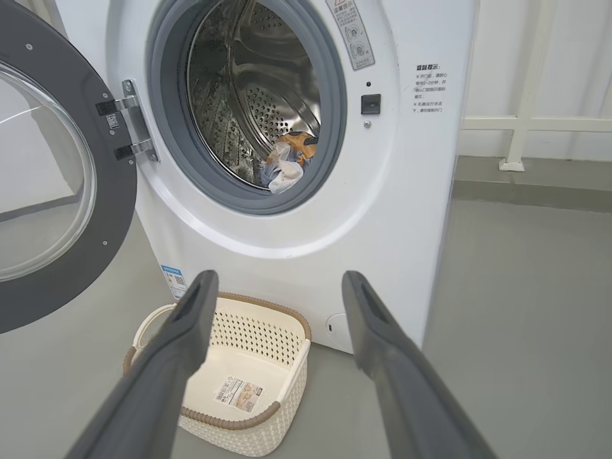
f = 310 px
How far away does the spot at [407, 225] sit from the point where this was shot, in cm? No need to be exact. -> Roughly 41 cm.
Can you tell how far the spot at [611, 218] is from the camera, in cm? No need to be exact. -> Depth: 97 cm.
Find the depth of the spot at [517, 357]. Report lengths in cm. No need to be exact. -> I'd estimate 59 cm.
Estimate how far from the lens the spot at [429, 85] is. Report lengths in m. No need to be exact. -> Around 0.32 m.
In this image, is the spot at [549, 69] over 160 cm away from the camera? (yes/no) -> no
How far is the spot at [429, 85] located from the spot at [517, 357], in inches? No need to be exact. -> Approximately 21 in.
